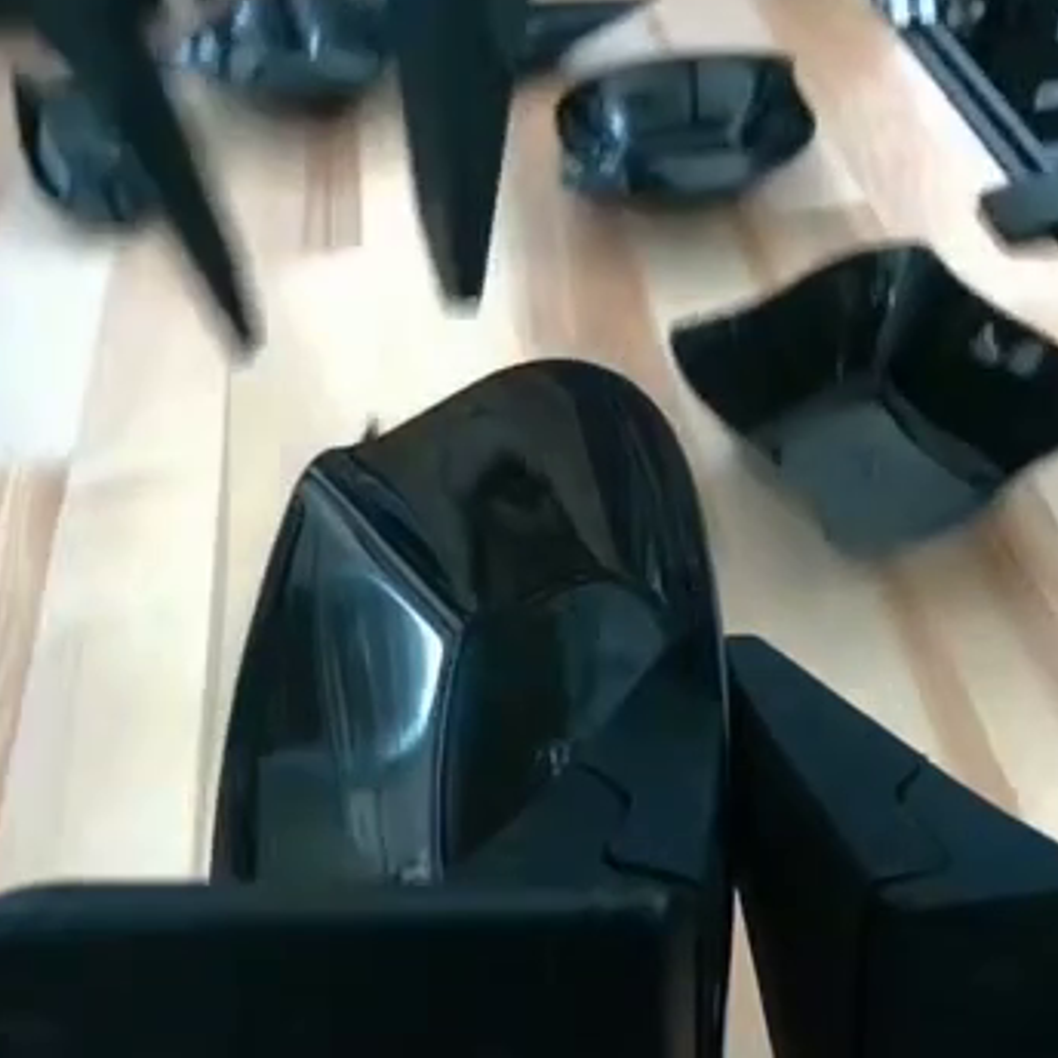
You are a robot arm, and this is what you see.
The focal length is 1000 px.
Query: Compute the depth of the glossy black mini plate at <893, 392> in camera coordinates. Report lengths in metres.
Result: Maybe 0.291 metres.
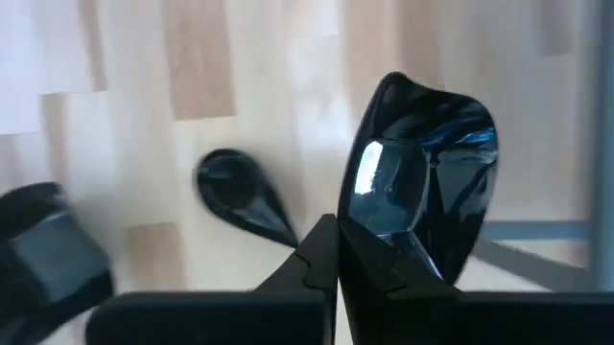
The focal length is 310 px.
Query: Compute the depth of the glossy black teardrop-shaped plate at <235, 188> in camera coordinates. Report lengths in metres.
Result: Maybe 0.227 metres.
